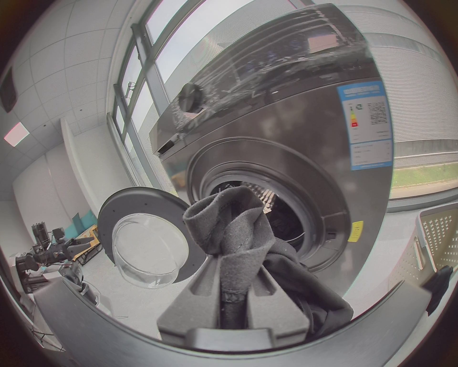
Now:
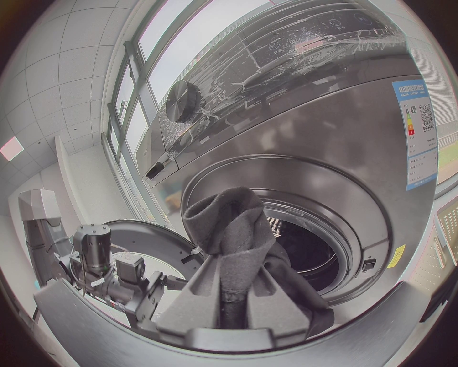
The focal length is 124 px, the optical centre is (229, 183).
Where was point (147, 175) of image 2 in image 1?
[159, 151]
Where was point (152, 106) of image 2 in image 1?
[159, 86]
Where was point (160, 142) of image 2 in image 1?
[172, 125]
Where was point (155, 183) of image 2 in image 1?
[165, 158]
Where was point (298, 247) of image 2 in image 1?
[282, 221]
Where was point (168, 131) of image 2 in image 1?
[179, 117]
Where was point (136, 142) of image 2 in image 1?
[141, 121]
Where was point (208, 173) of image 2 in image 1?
[207, 149]
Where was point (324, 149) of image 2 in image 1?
[281, 135]
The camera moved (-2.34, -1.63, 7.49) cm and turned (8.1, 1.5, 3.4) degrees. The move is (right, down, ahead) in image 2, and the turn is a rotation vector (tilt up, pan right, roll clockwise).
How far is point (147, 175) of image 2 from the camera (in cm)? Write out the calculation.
Match in image 1: (159, 151)
Lens distortion: too large to triangulate
Depth ~ 29.7 cm
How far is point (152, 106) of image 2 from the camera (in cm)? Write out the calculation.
Match in image 1: (159, 86)
Lens distortion: too large to triangulate
Depth ~ 107.7 cm
